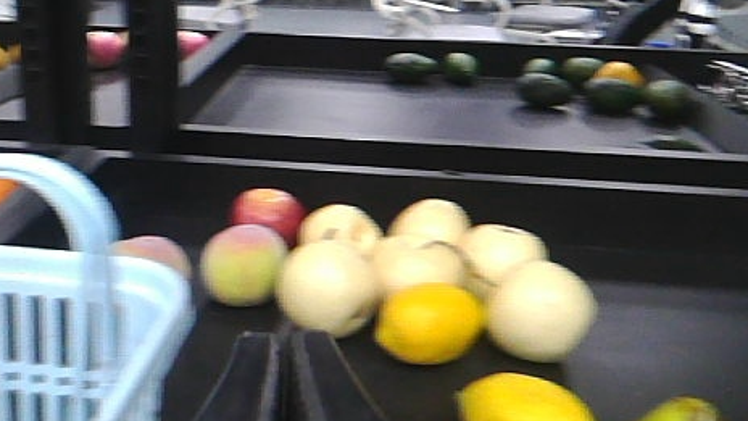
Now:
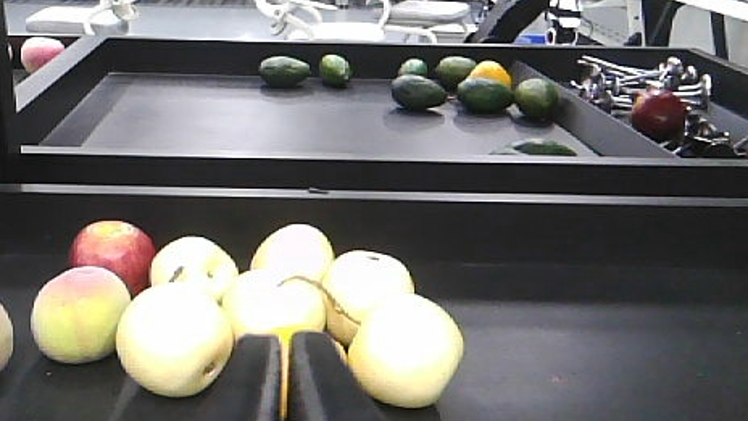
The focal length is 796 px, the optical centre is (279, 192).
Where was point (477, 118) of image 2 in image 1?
[604, 117]
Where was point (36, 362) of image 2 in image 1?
[205, 303]
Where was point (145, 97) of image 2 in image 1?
[281, 87]
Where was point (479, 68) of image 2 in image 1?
[609, 68]
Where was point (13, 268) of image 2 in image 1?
[178, 227]
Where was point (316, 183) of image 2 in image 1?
[448, 165]
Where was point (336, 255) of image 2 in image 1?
[470, 227]
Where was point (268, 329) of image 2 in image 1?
[411, 285]
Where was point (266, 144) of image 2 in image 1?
[399, 130]
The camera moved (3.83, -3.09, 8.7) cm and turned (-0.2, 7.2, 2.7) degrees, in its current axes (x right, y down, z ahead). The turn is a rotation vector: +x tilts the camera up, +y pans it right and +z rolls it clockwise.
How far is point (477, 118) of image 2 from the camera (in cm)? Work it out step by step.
Same point in image 1: (604, 117)
Lens distortion: small
Without the rotation = (604, 117) rotated by (0.2, -7.2, -2.7) degrees = (489, 105)
Disparity in y = 105 - 118 = -13 px
Pixels from centre = 105 - 192 = -87 px
Depth = (focal length × move down - pixels from centre × move ahead) / disparity = (796 × (-3.09) - (-87) × 8.7) / (-13) = (-2459.64 - (-756.9)) / (-13) = -1702.74 / (-13) = 131.0 cm
